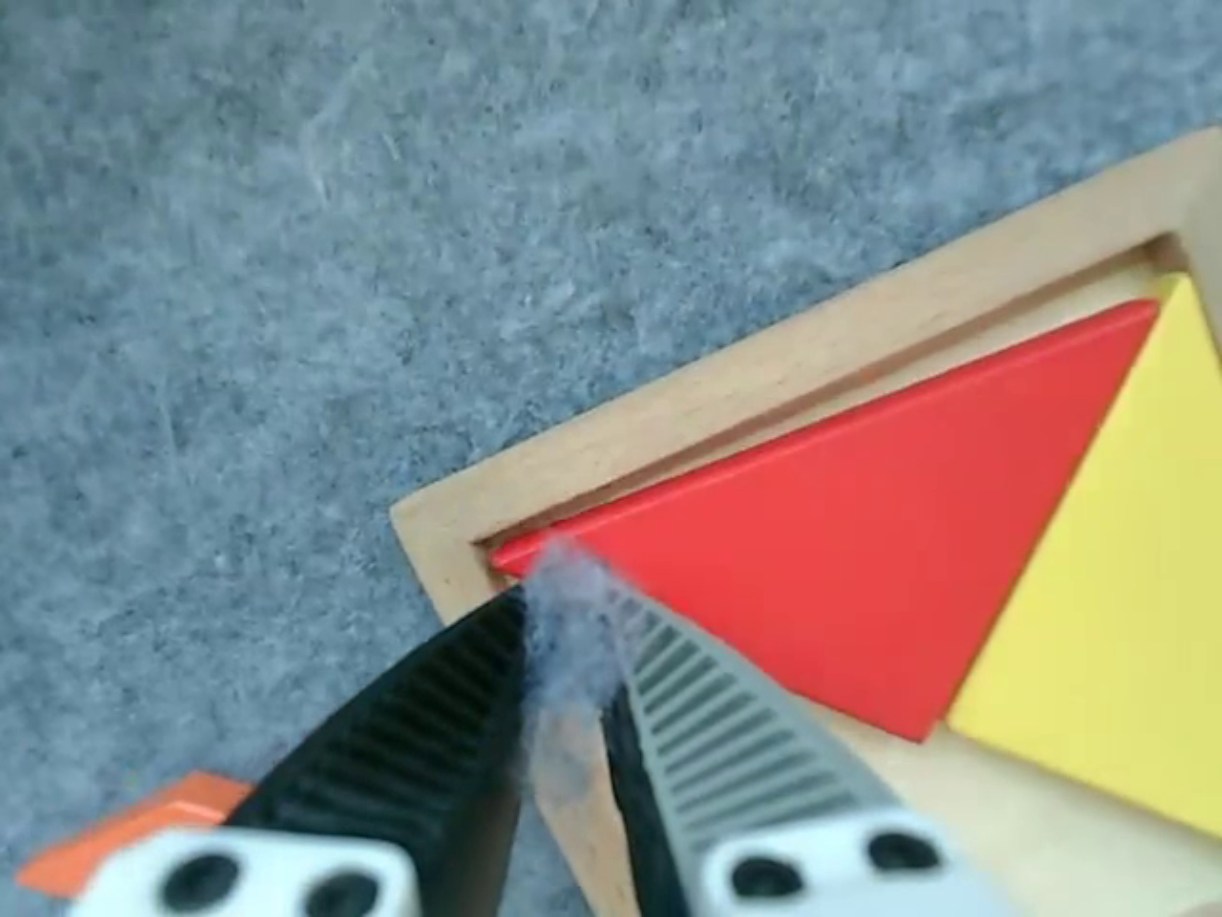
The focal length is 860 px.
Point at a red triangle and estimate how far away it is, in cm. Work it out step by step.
Location: (854, 549)
Endpoints: (852, 410), (958, 684)
Size in pixels = √((958 − 852)² + (684 − 410)²) = 294 px
True size ≈ 4.2 cm
Distance from the camera = focal length × true size ÷ size in pixels = 860 × 4.2 ÷ 294 = 12.3 cm
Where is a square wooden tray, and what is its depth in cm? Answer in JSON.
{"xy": [1075, 851], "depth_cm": 13.3}
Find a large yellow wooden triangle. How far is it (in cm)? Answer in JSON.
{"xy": [1093, 682], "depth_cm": 12.0}
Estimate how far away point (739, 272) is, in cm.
12.1
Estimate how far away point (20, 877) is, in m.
0.138
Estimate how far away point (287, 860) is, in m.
0.074
